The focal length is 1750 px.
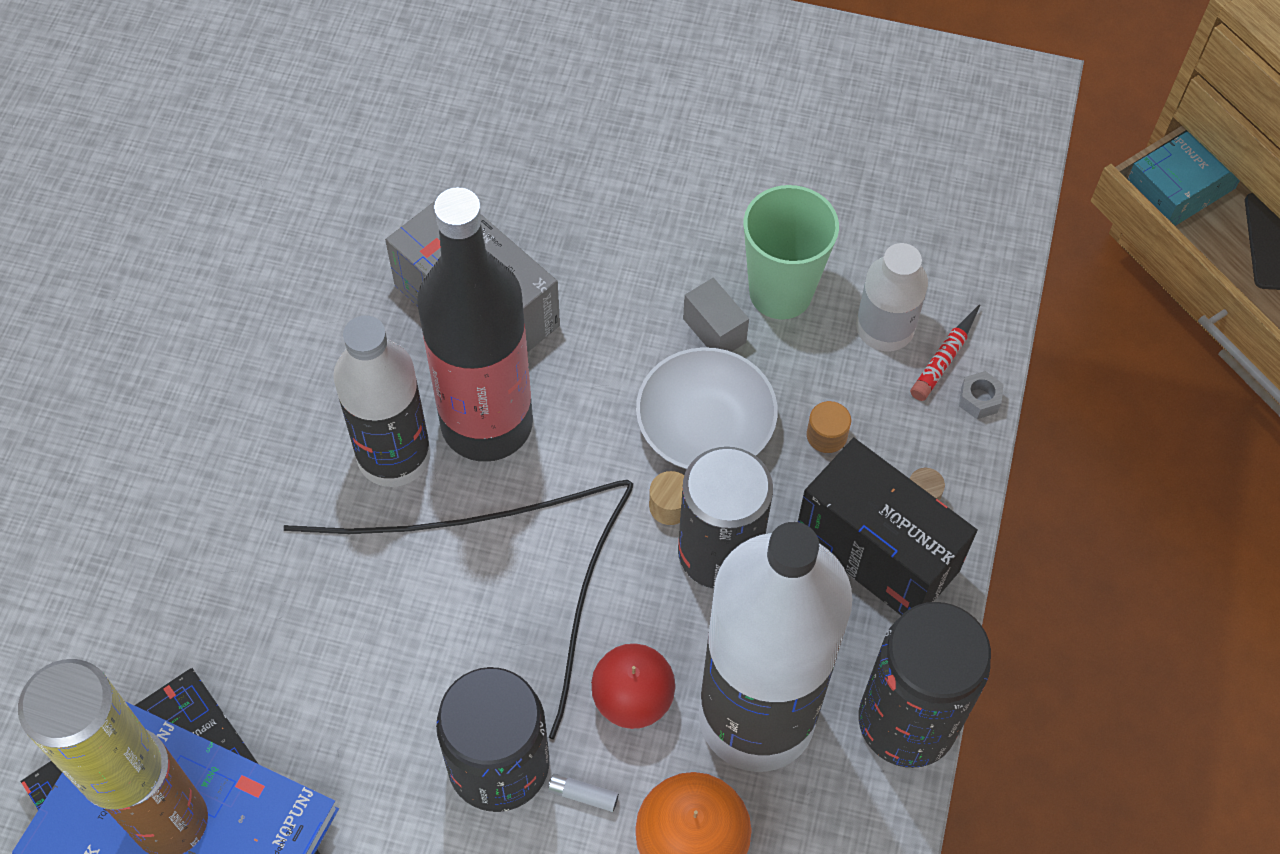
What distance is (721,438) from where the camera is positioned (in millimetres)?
1424

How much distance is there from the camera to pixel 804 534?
1047 millimetres

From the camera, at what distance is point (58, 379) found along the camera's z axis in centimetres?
144.7

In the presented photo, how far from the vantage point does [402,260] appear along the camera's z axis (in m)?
1.435

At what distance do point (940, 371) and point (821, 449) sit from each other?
123 millimetres

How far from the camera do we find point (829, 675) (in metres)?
1.172

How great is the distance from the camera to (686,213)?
1.533 m

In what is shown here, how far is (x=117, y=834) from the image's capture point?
48.52 inches

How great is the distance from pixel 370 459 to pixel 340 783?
0.250 m

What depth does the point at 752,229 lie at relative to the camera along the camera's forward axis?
56.57 inches

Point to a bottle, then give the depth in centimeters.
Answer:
(381, 405), 128.9 centimeters

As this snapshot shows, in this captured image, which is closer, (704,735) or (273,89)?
(704,735)

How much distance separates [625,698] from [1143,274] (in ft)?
4.664

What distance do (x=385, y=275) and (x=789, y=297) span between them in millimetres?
346

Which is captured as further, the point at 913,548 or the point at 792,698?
the point at 913,548

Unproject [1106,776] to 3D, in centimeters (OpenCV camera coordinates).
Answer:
(55.7, 41.7, 209.2)

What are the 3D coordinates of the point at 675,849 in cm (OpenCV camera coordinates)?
(2.4, 28.9, 120.0)
